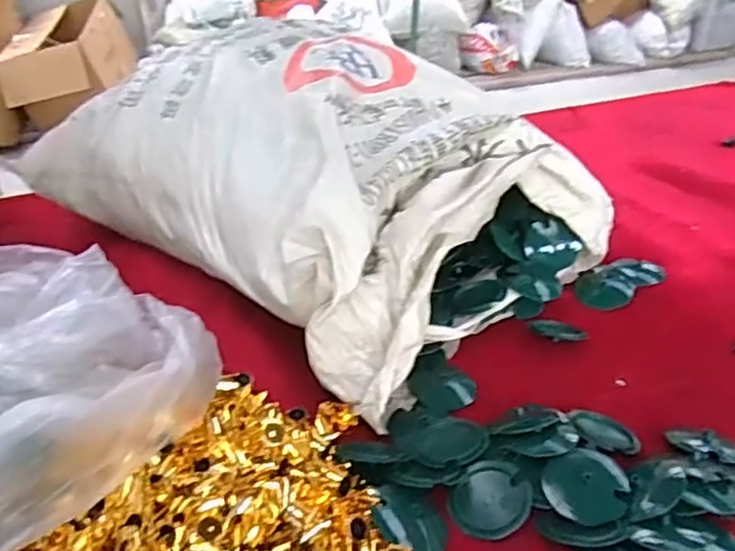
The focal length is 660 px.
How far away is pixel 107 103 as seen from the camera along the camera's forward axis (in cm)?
102.3

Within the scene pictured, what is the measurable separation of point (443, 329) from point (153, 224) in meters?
0.439

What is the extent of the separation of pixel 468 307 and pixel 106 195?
0.577 metres

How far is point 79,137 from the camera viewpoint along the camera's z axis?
1.050 meters

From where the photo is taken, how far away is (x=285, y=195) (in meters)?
0.701

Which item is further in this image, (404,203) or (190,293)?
(190,293)

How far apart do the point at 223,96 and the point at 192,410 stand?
1.389ft

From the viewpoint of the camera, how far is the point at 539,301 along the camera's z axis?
90.9cm

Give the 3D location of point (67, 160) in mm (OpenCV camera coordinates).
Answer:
(-485, -185, 1080)

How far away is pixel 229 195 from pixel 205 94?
19.9 centimetres

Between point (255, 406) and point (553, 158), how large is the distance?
0.507 m

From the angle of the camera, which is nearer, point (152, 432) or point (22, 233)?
point (152, 432)

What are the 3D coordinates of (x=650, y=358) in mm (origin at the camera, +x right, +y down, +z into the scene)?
(350, 103, 806)

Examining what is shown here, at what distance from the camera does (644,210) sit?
3.730 feet

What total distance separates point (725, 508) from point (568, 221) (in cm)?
41.9

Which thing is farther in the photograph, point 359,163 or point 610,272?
point 610,272

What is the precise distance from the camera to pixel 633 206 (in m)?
1.167

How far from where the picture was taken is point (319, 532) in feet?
1.726

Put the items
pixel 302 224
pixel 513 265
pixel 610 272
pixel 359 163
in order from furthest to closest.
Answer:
pixel 610 272, pixel 513 265, pixel 359 163, pixel 302 224

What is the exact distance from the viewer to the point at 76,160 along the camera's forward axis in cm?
106.0

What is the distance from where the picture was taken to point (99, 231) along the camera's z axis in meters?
1.080

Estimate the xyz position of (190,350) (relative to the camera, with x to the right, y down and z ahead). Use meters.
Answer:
(-0.170, 0.073, 0.629)

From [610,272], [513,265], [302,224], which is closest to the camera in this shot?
[302,224]
